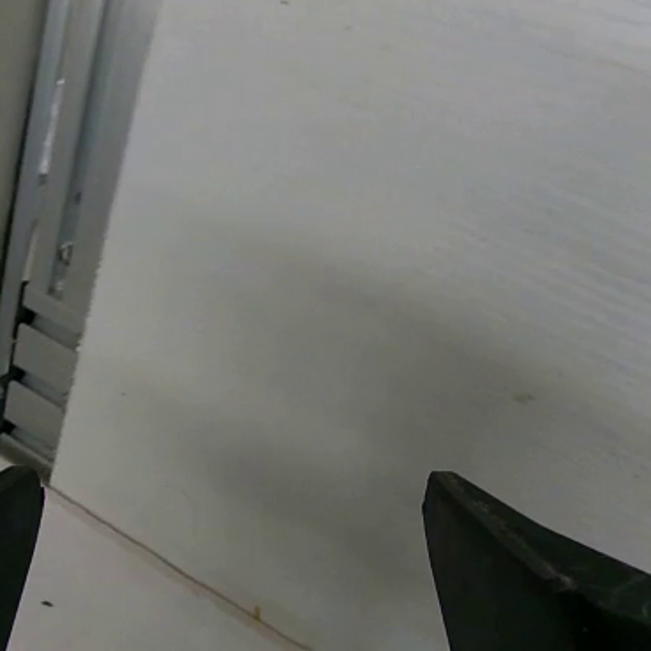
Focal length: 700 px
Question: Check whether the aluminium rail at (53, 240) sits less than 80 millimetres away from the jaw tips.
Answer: no

